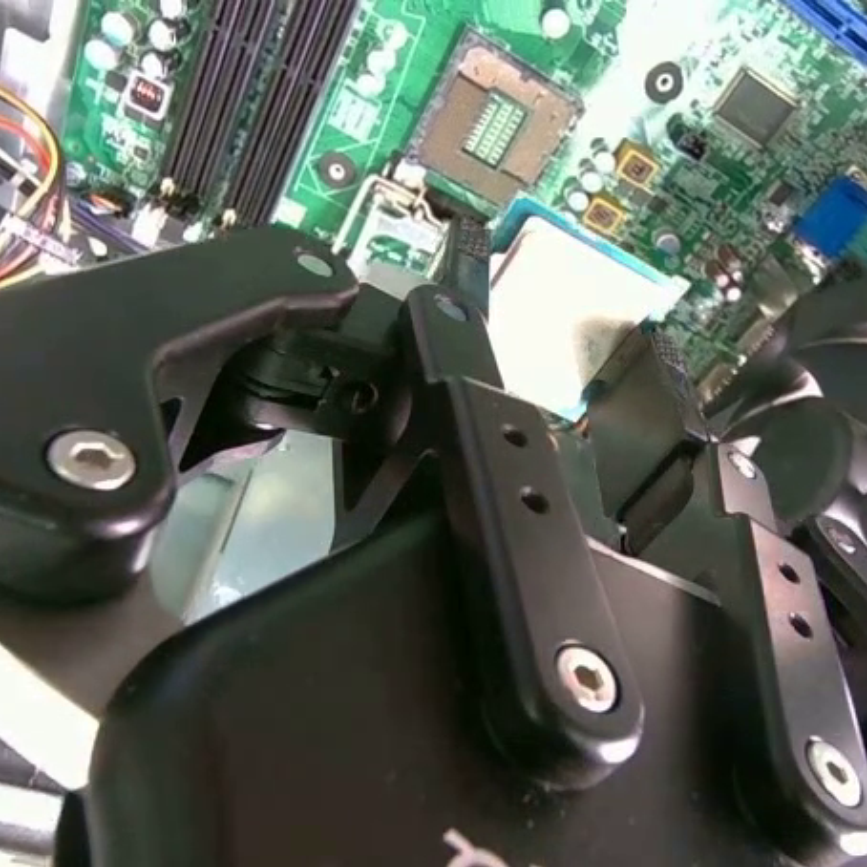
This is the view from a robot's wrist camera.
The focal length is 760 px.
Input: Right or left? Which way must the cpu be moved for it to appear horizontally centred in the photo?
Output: left
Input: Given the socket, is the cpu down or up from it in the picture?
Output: down
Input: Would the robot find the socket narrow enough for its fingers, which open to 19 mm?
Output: No
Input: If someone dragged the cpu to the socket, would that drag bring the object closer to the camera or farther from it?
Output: farther
